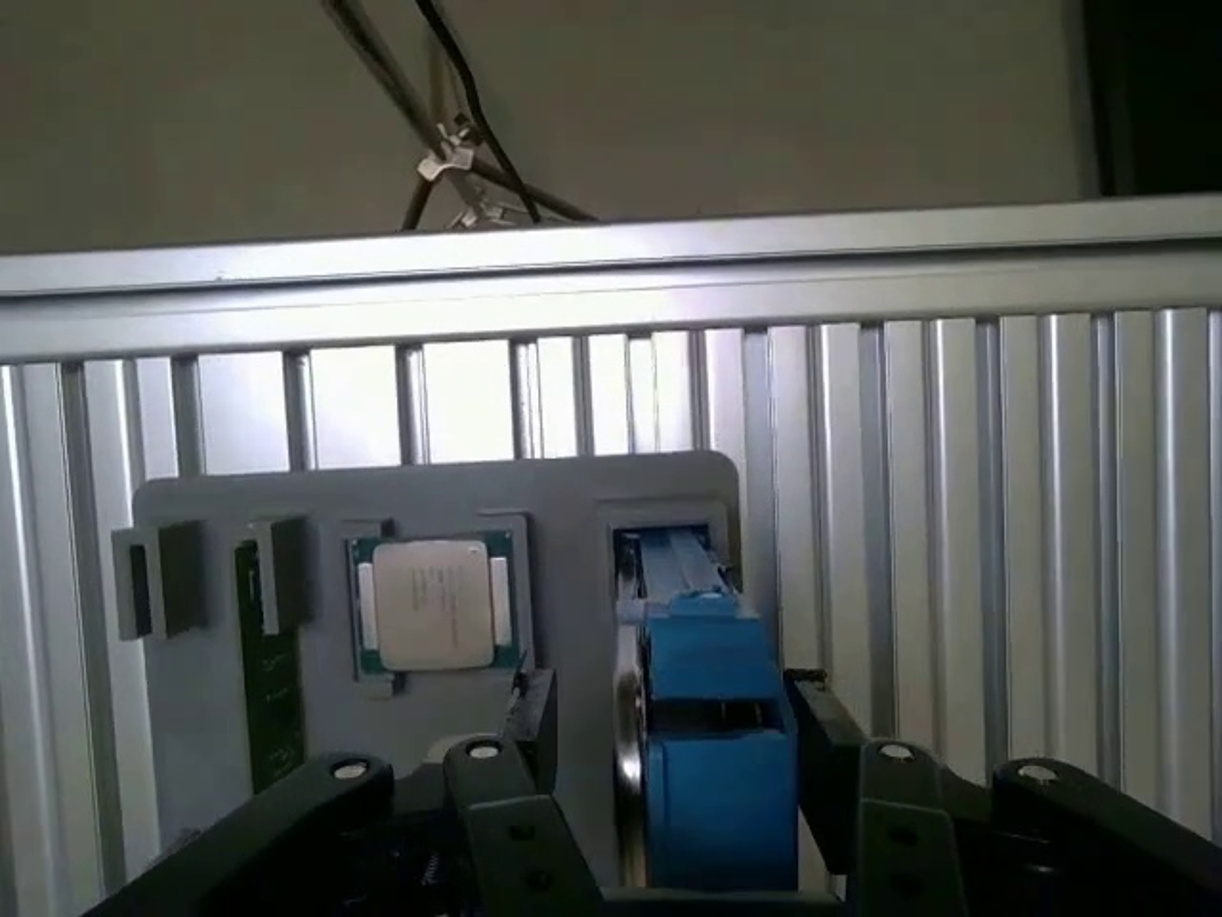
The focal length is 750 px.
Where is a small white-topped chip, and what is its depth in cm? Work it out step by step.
Position in the image: (430, 583)
Edges: (430, 542), (437, 670)
Apparent size = sqrt((437 - 430)^2 + (670 - 542)^2) = 128 px
Actual size: about 4.2 cm
Depth = focal length * actual size / apparent size = 750 * 4.2 / 128 = 24.6 cm
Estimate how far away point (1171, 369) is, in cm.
25.8
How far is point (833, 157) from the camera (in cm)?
100.5
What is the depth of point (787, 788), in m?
0.102
